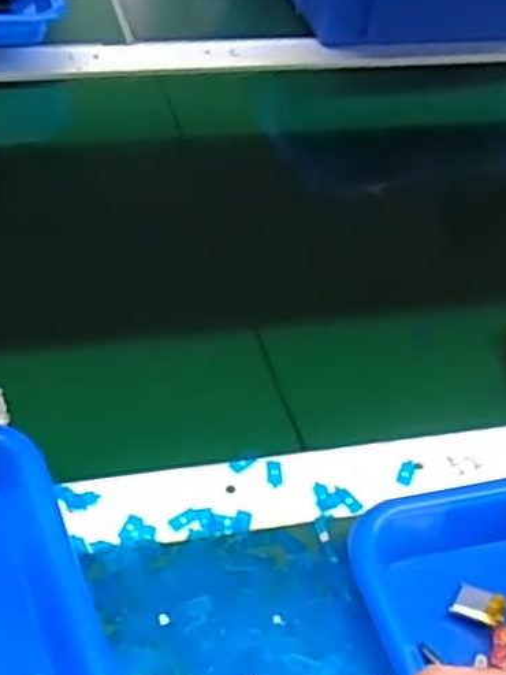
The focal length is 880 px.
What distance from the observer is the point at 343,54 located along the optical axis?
76.8cm

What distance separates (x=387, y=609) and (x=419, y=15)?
0.553 meters

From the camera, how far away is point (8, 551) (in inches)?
14.88

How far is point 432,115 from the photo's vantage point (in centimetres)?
87.5

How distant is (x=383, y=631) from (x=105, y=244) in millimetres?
833

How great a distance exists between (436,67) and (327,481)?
52.9 centimetres

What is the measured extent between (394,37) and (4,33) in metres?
0.315

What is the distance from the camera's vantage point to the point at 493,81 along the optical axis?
85.0 cm

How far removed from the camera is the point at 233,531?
0.406m

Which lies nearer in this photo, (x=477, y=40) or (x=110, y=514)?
(x=110, y=514)

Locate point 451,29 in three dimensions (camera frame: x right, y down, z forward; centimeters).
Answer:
(16.8, -25.8, 79.2)

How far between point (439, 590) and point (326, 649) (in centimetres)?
6.0

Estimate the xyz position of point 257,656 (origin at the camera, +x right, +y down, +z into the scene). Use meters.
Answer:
(0.002, 0.135, 0.362)

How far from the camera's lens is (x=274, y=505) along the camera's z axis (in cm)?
41.9

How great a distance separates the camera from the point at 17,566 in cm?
37.3

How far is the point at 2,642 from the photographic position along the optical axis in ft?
1.147

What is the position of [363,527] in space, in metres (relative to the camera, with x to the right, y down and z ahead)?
(0.048, 0.084, 0.384)

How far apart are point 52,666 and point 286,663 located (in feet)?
0.318

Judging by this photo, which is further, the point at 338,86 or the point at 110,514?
the point at 338,86

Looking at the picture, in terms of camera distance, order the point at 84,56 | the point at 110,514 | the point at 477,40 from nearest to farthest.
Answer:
the point at 110,514 < the point at 84,56 < the point at 477,40

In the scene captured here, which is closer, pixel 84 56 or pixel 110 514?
pixel 110 514

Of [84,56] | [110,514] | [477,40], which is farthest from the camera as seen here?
[477,40]

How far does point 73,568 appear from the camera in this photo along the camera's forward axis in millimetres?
352
